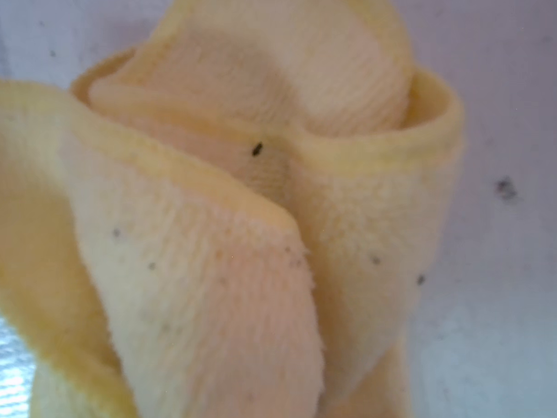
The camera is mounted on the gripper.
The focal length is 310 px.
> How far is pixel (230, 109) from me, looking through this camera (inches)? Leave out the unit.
2.8
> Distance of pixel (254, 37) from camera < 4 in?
yes
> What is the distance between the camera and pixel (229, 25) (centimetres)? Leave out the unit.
7.0
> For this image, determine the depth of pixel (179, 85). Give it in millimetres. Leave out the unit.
69
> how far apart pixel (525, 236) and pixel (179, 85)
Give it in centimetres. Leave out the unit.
10.0
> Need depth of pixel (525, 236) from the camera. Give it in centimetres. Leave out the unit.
9.1
